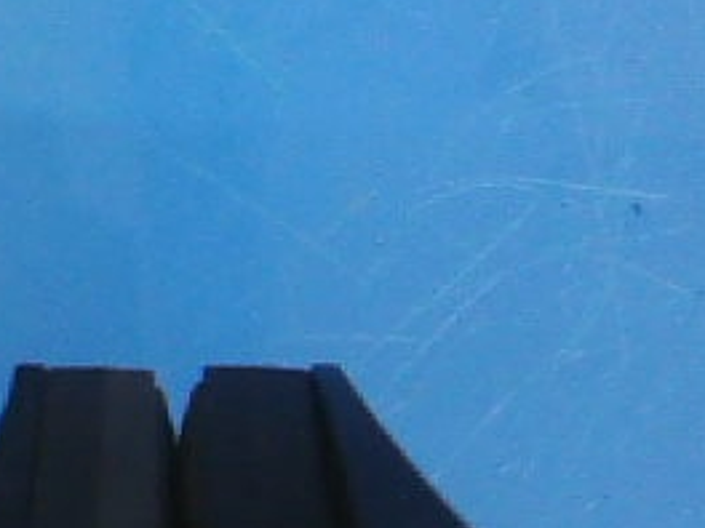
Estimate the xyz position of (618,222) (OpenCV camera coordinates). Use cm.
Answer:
(3.6, -0.6, 18.9)

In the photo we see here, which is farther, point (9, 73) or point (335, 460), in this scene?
point (9, 73)

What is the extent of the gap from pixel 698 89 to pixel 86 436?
11.0cm

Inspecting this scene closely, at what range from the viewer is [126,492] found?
0.095 m

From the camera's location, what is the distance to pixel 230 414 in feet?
0.354

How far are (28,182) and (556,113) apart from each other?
0.071 metres

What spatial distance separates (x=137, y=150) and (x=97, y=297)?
0.072ft

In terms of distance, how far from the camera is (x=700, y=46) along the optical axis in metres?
0.179

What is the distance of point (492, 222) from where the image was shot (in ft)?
0.610

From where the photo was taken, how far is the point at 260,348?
0.612 feet

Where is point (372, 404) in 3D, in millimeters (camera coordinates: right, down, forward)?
(3, 20, 194)

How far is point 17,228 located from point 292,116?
40mm

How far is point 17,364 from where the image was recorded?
0.181 meters

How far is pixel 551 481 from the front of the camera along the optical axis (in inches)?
8.11

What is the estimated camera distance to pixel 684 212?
190 millimetres

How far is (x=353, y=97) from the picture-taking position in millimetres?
175

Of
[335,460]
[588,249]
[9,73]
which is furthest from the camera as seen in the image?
[588,249]

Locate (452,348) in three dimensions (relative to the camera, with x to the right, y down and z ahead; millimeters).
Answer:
(14, 12, 193)

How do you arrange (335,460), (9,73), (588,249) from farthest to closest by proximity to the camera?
(588,249)
(9,73)
(335,460)

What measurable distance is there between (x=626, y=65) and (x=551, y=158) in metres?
0.016

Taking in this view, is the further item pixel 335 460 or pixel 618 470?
pixel 618 470

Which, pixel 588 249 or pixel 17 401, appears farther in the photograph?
pixel 588 249
